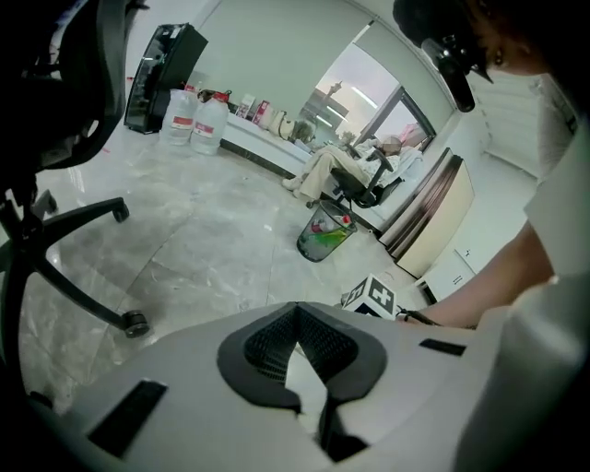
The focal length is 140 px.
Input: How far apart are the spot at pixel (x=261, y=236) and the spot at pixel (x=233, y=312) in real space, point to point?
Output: 38.6 centimeters or so.
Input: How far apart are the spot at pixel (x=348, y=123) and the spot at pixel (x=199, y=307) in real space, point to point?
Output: 229.0 centimeters or so.
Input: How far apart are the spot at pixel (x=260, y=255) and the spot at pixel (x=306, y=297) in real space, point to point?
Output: 26.3 centimeters or so.
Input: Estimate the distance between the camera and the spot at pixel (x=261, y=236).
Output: 67.9 centimeters from the camera.
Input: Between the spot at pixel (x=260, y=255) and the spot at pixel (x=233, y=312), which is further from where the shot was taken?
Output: The spot at pixel (x=260, y=255), I'd say.
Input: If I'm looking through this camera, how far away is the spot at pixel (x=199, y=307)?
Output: Maybe 32.1 centimeters.
